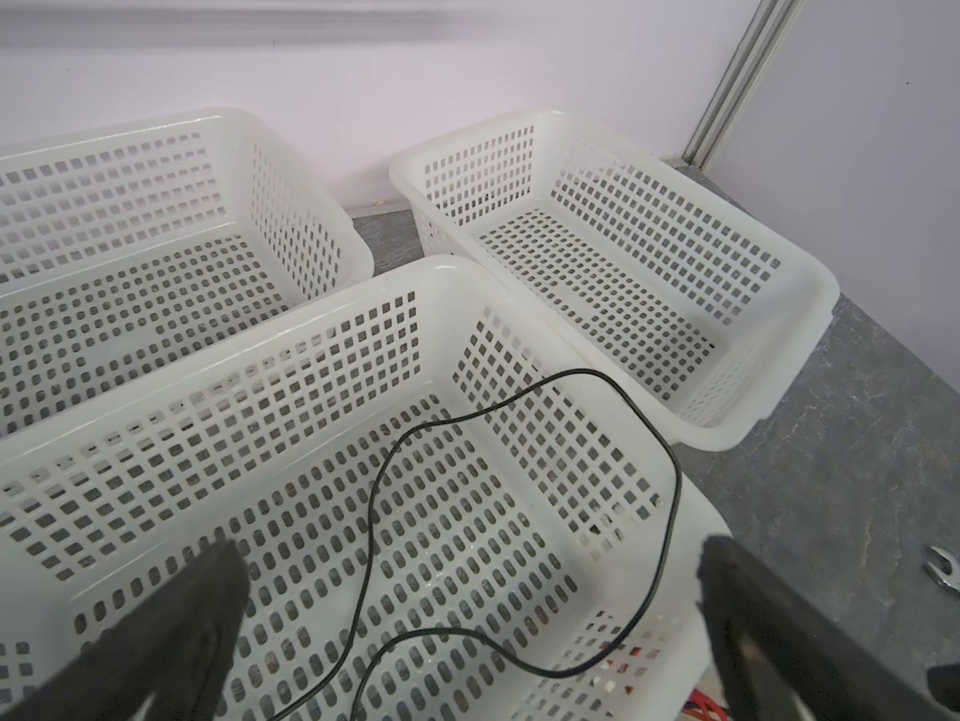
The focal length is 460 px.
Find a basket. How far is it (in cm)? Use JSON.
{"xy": [682, 291], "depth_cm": 49.5}
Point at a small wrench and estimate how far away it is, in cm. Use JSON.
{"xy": [950, 575], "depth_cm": 35.2}
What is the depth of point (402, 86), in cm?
49.2
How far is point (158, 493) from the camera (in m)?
0.28
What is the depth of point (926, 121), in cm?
51.2
